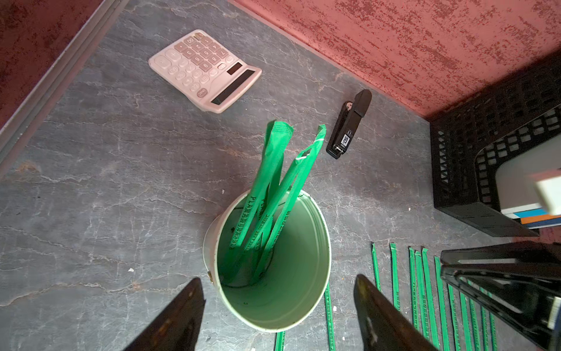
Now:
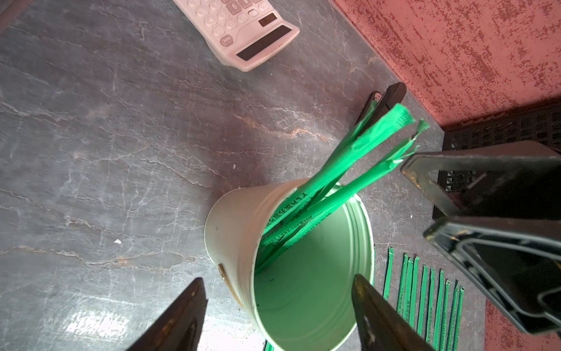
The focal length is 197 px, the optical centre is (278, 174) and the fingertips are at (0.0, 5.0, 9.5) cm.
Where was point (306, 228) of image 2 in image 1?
[276, 229]
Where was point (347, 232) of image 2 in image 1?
[312, 227]
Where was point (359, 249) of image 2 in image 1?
[321, 240]
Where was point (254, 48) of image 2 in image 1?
[225, 93]
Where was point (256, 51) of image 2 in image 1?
[226, 95]
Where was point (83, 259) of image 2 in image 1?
[105, 288]
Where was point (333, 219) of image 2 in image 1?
[300, 217]
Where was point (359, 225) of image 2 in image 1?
[317, 218]
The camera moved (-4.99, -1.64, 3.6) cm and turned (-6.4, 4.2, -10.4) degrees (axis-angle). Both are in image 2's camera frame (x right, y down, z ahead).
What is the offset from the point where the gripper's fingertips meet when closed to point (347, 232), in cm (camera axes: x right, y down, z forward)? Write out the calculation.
Match in image 1: (312, 227)
Lens distortion: small
Without the rotation = (312, 227) rotated by (6.4, -4.2, 10.4) degrees = (289, 208)
Parallax in x = 289 - 347 = -58 px
Pixels from centre = 289 - 278 = 11 px
Depth = (focal length * move right - pixels from centre * move ahead) / parallax = (197 * (-4.99) - 11 * 3.6) / (-58) = (-983.03 - 39.6) / (-58) = -1022.63 / (-58) = 17.6 cm
Right of the camera ~ 6.1 cm
Down from the camera ~ 4.8 cm
Offset = (right, down, depth) - fingertips = (6.1, 4.8, 17.6) - (0.0, 5.0, 9.5) = (6.1, -0.2, 8.1) cm
Between the fingers? no
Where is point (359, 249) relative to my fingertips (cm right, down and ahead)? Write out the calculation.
Match in image 1: (321, 240)
Lens distortion: small
Without the rotation = (321, 240) rotated by (6.4, -4.2, 10.4) degrees = (295, 221)
Parallax in x = 295 - 359 = -64 px
Pixels from centre = 295 - 278 = 17 px
Depth = (focal length * move right - pixels from centre * move ahead) / parallax = (197 * (-4.99) - 17 * 3.6) / (-64) = (-983.03 - 61.2) / (-64) = -1044.23 / (-64) = 16.3 cm
Right of the camera ~ 6.6 cm
Down from the camera ~ 5.8 cm
Offset = (right, down, depth) - fingertips = (6.6, 5.8, 16.3) - (0.0, 5.0, 9.5) = (6.6, 0.8, 6.8) cm
Between the fingers? no
